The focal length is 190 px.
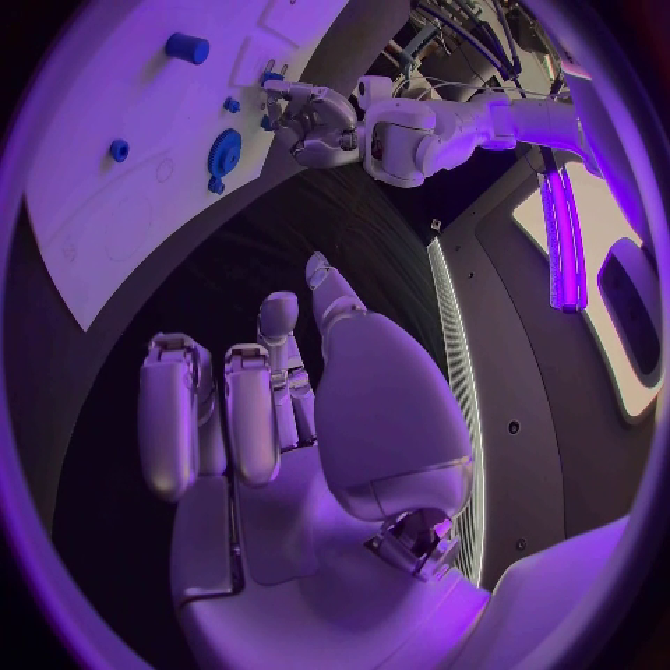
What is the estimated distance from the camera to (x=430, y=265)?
8.147 ft

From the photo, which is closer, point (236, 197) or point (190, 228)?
point (190, 228)

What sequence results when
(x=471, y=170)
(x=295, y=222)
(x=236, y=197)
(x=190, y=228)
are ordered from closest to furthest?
1. (x=190, y=228)
2. (x=236, y=197)
3. (x=295, y=222)
4. (x=471, y=170)

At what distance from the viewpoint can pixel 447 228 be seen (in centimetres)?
248.4

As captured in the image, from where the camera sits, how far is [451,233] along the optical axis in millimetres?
2336

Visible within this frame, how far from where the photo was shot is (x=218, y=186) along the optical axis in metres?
0.218

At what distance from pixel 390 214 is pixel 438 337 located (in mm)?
1421

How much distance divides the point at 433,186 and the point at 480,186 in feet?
2.605

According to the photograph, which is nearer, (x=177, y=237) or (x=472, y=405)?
(x=177, y=237)

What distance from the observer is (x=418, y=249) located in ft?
7.915

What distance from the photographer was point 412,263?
2.035 m

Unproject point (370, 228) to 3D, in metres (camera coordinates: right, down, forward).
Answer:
(0.389, -0.820, 1.670)

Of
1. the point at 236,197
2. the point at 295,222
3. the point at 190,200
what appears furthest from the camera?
the point at 295,222

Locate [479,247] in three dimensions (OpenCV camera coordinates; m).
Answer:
(1.816, -0.850, 1.770)

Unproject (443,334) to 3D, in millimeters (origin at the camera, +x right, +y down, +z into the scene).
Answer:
(1214, -7, 1808)

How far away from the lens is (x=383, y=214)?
2058 mm

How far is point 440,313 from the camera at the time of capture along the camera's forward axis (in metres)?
1.945

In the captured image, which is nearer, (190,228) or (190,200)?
(190,200)

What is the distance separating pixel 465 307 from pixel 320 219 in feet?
5.266

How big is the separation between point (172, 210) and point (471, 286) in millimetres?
2344

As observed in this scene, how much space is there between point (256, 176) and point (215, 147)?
186 millimetres

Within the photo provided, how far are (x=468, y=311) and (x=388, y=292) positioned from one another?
967 millimetres

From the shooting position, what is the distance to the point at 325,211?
4.279 feet
